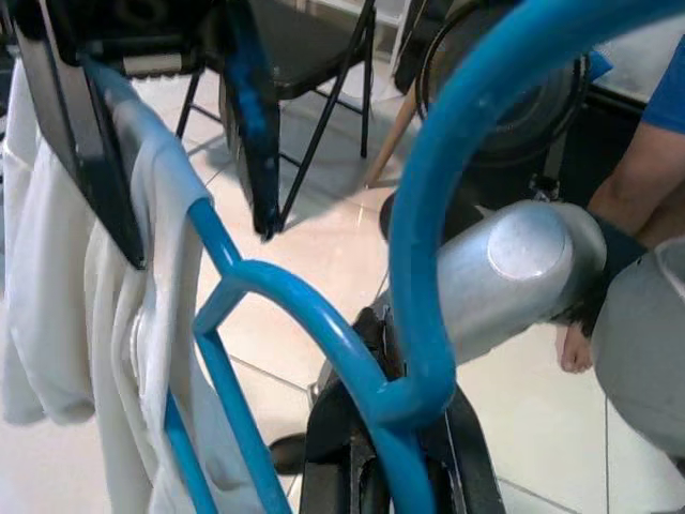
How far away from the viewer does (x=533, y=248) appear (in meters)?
0.270

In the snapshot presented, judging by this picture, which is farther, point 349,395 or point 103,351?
point 103,351

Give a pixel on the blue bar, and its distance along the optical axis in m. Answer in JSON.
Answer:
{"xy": [401, 427], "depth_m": 0.062}

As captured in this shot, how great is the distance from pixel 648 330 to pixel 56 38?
10.51 inches

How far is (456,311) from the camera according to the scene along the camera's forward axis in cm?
29.9

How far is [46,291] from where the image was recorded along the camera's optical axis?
6.64 inches

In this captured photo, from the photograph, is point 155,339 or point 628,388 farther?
point 628,388

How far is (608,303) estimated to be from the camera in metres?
0.239

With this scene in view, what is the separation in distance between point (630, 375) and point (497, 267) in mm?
93

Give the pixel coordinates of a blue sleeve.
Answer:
(669, 94)

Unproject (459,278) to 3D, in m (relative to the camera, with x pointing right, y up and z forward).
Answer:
(0.079, -0.015, 0.294)

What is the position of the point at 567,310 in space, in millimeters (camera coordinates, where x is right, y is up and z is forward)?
(144, -35, 276)

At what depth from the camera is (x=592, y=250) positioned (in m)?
0.268

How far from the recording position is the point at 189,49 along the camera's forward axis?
151mm

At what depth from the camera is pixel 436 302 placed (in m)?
0.061

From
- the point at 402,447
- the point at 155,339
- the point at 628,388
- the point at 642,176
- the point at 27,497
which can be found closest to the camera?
the point at 402,447

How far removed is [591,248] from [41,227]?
0.947 ft

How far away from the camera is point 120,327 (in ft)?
0.468

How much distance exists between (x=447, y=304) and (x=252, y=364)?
0.609 m
